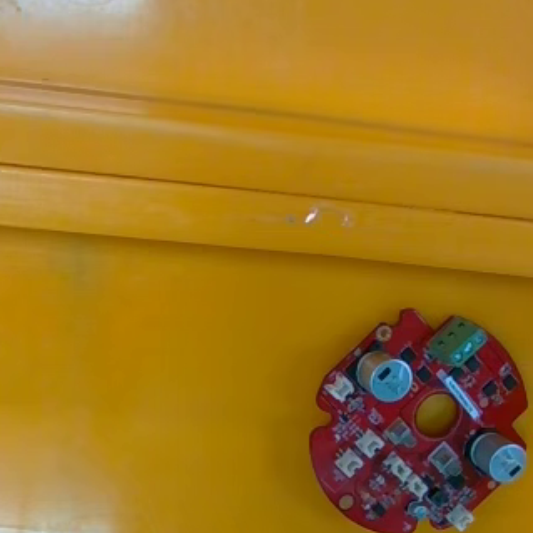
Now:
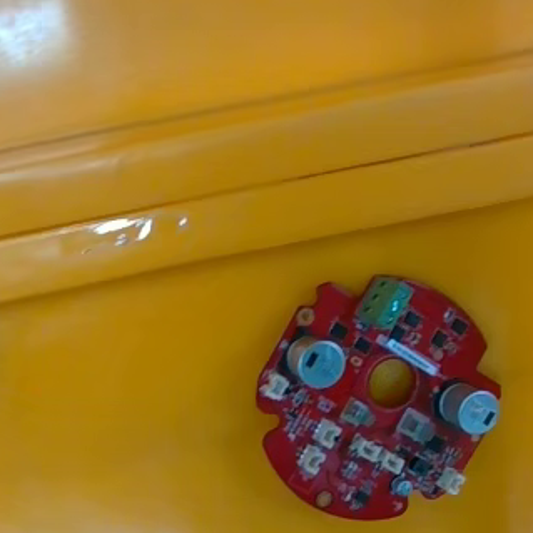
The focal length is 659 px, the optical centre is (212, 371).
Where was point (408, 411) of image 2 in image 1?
[442, 445]
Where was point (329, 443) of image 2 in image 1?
[370, 453]
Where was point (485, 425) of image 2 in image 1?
[510, 475]
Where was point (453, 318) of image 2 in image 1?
[507, 373]
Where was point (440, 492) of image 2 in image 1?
[447, 524]
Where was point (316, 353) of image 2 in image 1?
[389, 369]
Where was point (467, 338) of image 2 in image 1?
[512, 394]
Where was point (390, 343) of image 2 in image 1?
[447, 379]
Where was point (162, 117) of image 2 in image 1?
[319, 116]
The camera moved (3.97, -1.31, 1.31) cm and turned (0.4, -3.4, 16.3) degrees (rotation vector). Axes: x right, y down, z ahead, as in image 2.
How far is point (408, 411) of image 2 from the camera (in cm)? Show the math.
Same point in image 1: (442, 445)
Lens distortion: small
Without the rotation = (442, 445) rotated by (-0.4, 3.4, -16.3) degrees = (499, 377)
Shift in x = 499 - 408 = 91 px
Pixels from centre = 499 - 212 = 287 px
Depth = (focal length * move right - pixels from centre * move ahead) / shift = (659 * 3.97 - 287 * 1.31) / 91 = (2616.23 - 375.97) / 91 = 2240.26 / 91 = 24.6 cm
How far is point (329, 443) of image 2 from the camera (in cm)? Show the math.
Same point in image 1: (370, 453)
Lens distortion: small
Without the rotation = (370, 453) rotated by (-0.4, 3.4, -16.3) degrees = (429, 405)
Shift in x = 429 - 329 = 100 px
Pixels from centre = 429 - 212 = 217 px
Depth = (focal length * move right - pixels from centre * move ahead) / shift = (659 * 3.97 - 217 * 1.31) / 100 = (2616.23 - 284.27) / 100 = 2331.96 / 100 = 23.3 cm
